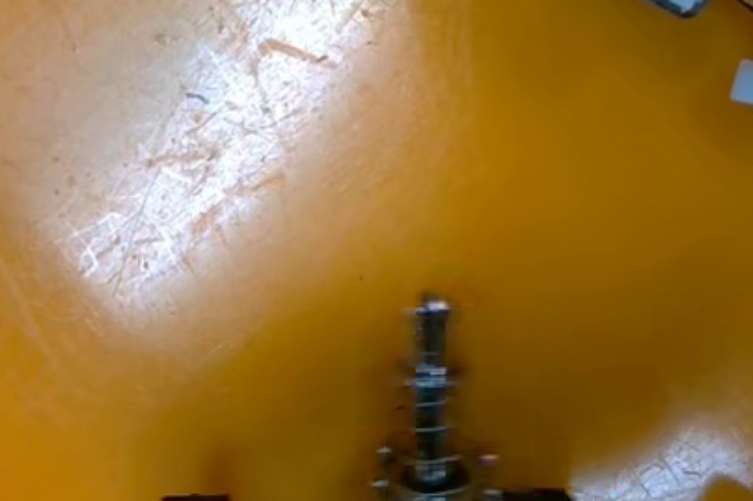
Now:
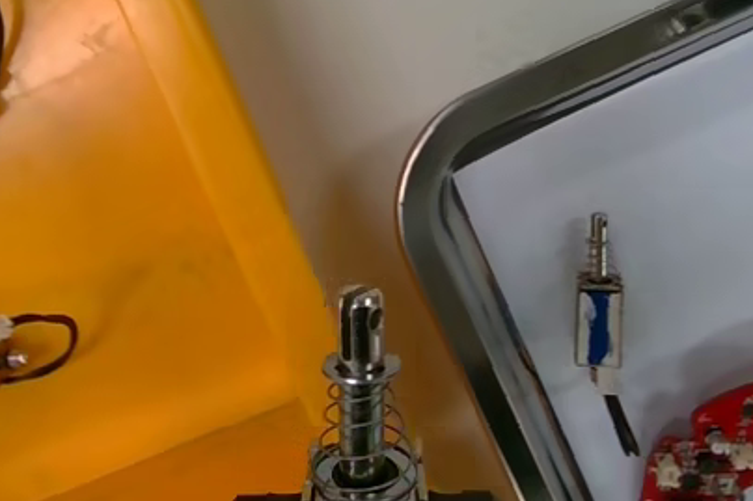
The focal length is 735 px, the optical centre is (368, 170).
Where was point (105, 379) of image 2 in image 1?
out of view
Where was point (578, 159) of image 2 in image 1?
out of view
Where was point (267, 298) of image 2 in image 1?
out of view
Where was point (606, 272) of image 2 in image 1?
out of view
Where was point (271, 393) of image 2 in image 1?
out of view
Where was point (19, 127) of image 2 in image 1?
out of view
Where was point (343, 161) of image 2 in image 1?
out of view
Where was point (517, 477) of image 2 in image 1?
out of view
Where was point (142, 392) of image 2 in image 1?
out of view
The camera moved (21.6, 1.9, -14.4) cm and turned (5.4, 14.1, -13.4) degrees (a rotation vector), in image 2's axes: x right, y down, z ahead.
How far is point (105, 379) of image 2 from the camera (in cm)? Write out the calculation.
Same point in image 1: out of view, so can't triangulate
Depth ≈ 25.5 cm
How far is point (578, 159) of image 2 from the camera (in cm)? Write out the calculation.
Same point in image 1: out of view, so can't triangulate
Depth ≈ 25.0 cm
